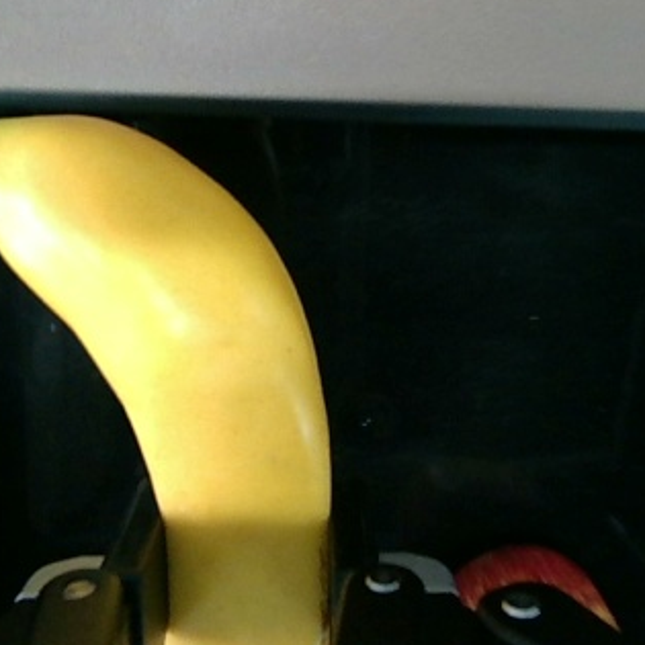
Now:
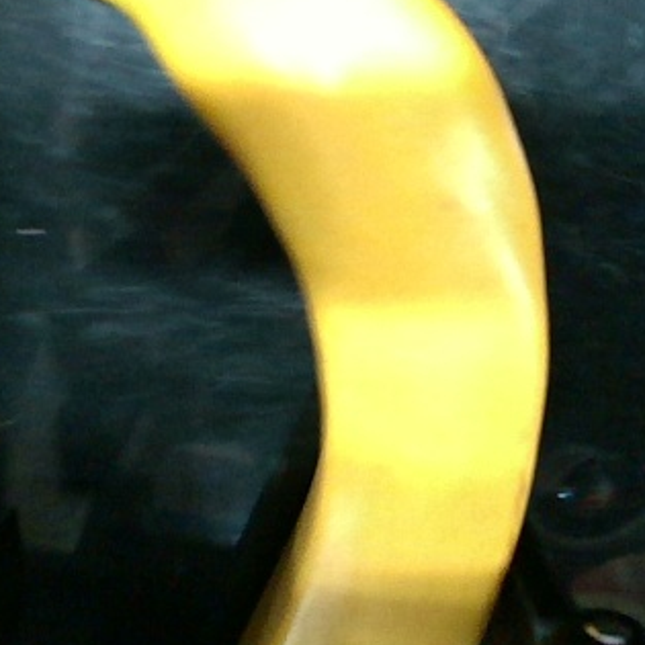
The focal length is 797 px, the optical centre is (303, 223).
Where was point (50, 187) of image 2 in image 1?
hidden
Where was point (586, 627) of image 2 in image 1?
on the gripper
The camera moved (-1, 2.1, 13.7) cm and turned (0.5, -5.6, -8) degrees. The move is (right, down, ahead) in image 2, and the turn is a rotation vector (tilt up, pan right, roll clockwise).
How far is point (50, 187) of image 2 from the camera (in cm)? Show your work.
Same point in image 1: hidden, so can't triangulate
Depth by eye ≈ 14.3 cm
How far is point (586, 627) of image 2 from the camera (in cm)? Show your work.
Same point in image 1: it moves with the camera, so can't triangulate
Depth by eye ≈ 10.5 cm
